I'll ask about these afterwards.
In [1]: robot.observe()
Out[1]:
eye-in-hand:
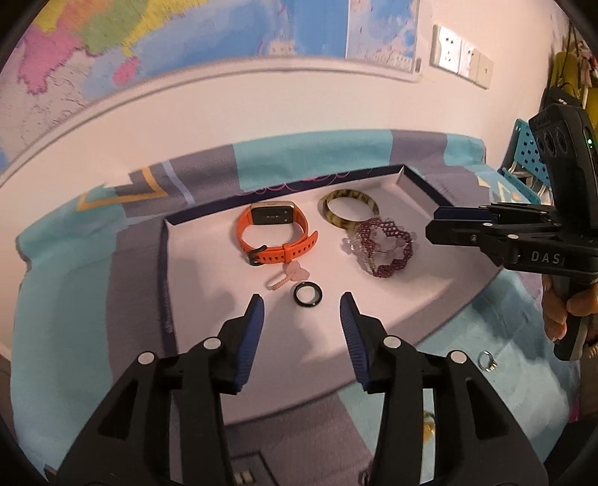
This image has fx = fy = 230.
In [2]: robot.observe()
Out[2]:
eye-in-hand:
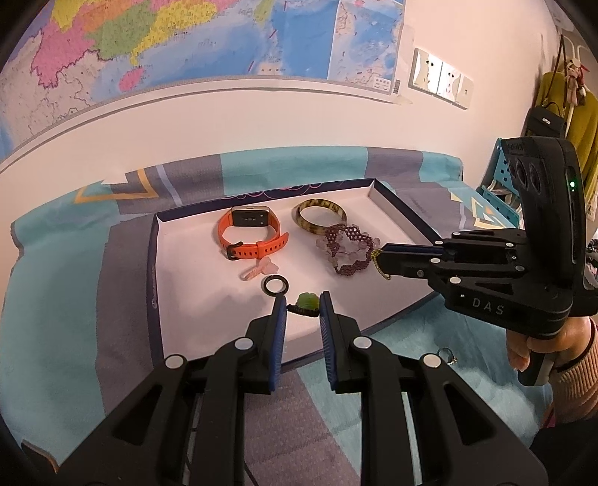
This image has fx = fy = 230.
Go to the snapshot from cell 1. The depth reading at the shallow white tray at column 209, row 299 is 6.7 in.
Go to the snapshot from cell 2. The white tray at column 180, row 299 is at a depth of 7.0 in.
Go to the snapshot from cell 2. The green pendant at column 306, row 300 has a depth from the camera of 5.1 in.
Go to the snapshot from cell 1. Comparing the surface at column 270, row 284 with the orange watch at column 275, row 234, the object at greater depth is the orange watch at column 275, row 234.
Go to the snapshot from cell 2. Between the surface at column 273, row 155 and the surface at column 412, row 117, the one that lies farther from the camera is the surface at column 412, row 117.
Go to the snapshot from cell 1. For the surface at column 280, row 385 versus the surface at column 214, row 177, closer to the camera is the surface at column 280, row 385.
